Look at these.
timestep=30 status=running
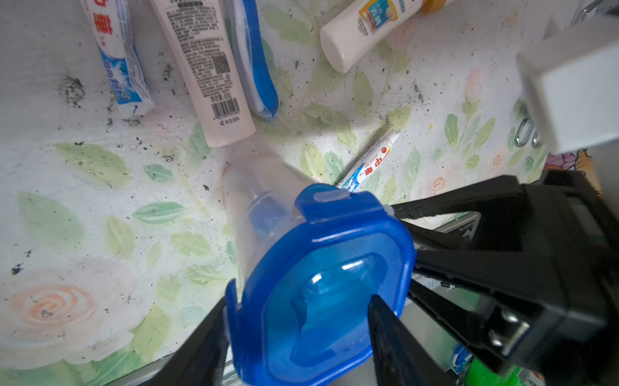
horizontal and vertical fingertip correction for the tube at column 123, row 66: 0.11 m to the left; 0.09 m up
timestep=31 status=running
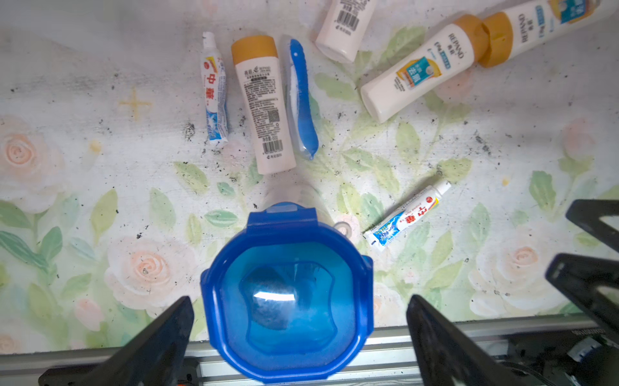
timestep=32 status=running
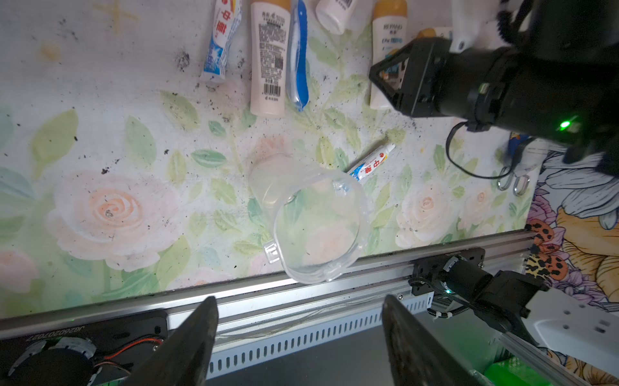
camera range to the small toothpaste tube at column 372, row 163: 0.31 m
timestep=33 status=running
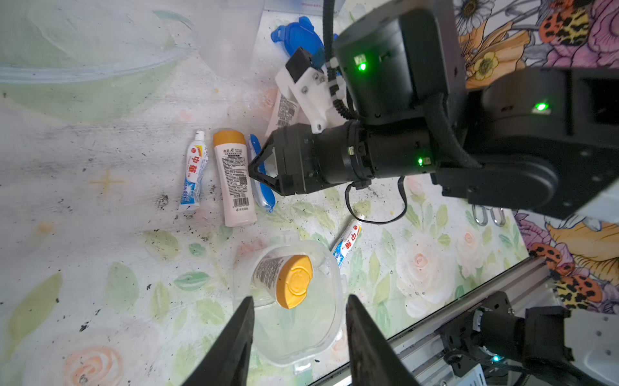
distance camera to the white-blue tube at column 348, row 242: 0.32 m
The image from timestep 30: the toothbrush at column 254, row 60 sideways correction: 0.04 m to the left
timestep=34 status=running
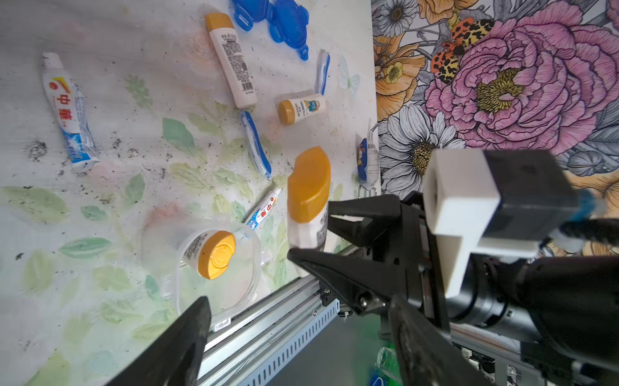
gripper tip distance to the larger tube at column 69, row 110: 0.27 m
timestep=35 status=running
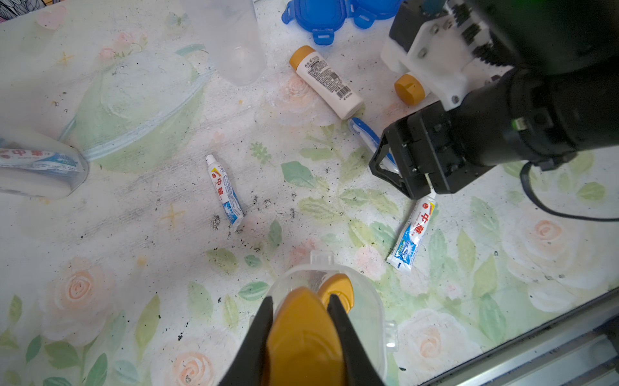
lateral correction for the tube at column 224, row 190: left
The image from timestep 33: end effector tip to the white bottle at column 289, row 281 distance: 0.08 m
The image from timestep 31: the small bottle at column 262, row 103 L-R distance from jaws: 0.04 m to the left
